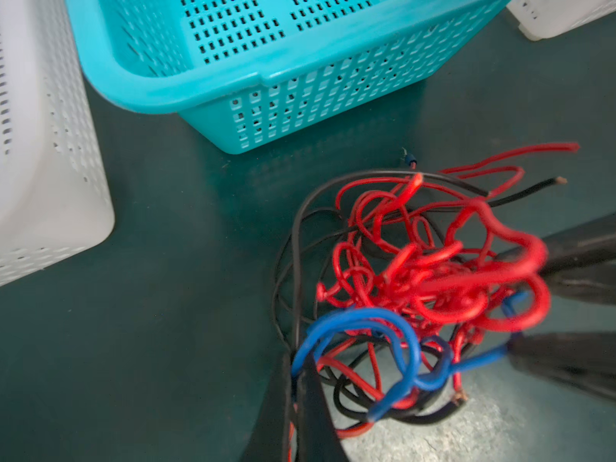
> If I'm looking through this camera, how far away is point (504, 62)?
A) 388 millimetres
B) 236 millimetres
B
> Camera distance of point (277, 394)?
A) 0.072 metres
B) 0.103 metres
A
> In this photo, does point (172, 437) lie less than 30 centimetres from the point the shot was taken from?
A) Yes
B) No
A
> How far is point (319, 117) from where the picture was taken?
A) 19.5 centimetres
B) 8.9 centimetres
A
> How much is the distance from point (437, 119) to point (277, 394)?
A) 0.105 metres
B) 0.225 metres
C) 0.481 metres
B
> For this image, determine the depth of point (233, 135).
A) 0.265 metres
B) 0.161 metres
B
